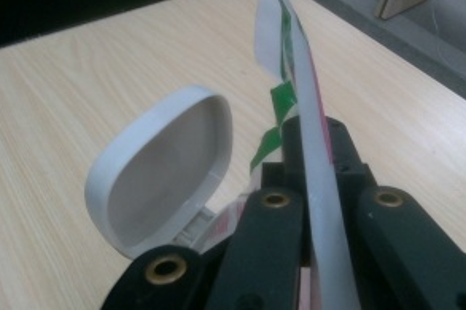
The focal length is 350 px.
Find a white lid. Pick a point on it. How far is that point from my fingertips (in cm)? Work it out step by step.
Where the fingertips would meet: pixel (305, 139), depth ≈ 11.2 cm
White lid: pixel (158, 170), depth ≈ 14.5 cm
Forward = object depth - fingertip depth = 14.5 - 11.2 = 3.3 cm
Right of the fingertips ≈ -5.9 cm
Down from the fingertips ≈ 1.5 cm
Straight-line distance = √(forward² + right² + down²) = √(3.3² + (-5.9)² + 1.5²) = 6.9 cm
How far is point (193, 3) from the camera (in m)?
0.493
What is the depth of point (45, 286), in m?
0.244
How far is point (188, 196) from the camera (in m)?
0.181
